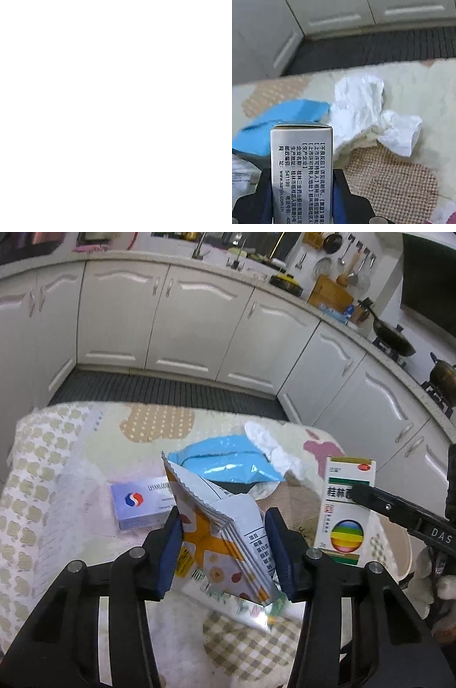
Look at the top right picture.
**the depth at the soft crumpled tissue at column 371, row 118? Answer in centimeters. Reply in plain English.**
The range from the camera to the soft crumpled tissue at column 371, row 118 is 23.0 cm.

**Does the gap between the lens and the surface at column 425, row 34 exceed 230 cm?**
no

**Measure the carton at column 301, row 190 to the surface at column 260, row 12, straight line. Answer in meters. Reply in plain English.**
As the crow flies, the carton at column 301, row 190 to the surface at column 260, row 12 is 1.179 m.

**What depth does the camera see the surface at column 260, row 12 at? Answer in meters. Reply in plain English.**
The range from the camera to the surface at column 260, row 12 is 1.088 m.

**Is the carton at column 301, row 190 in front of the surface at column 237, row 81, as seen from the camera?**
yes

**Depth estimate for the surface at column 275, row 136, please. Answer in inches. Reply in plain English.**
The depth of the surface at column 275, row 136 is 3.9 in.

